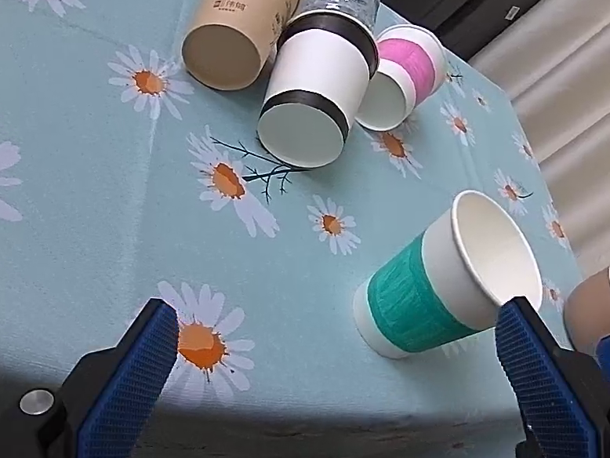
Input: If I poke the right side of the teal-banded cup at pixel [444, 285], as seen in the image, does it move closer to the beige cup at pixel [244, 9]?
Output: yes
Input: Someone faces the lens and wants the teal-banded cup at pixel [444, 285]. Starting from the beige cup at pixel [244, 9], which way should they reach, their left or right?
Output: left
